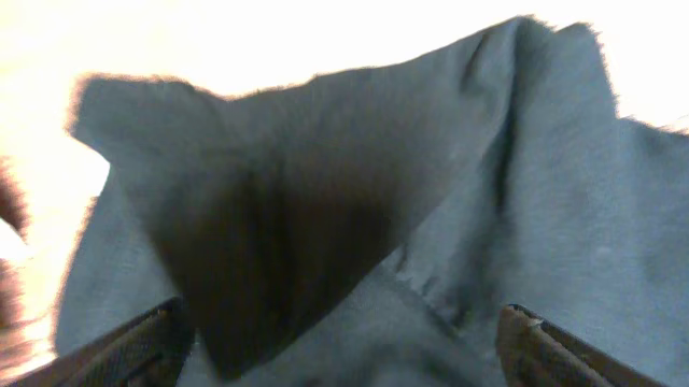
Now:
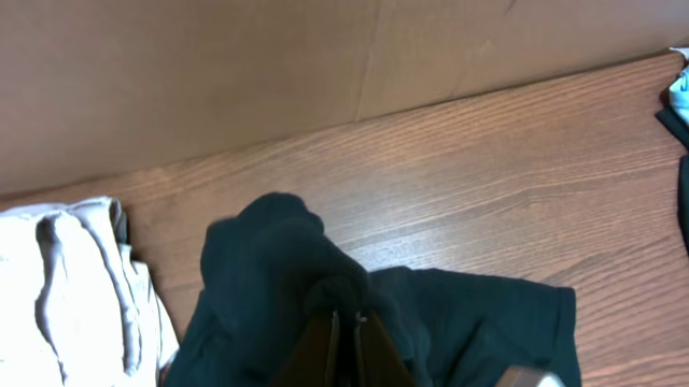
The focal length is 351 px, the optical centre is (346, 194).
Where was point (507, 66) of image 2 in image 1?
out of view
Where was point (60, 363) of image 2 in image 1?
out of view
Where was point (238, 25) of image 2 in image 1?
out of view
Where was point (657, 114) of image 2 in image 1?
out of view
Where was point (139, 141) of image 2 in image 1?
out of view
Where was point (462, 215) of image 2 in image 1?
out of view
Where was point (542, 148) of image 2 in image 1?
out of view
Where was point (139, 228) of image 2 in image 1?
out of view
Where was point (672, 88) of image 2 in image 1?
out of view
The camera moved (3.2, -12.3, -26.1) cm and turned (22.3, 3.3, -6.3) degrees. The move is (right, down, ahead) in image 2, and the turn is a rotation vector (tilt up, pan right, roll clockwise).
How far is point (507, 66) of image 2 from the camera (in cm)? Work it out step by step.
Same point in image 1: out of view, so can't triangulate
Estimated depth ~ 45.1 cm
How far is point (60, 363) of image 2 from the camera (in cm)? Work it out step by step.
Same point in image 1: out of view, so can't triangulate
Estimated depth ~ 33.9 cm
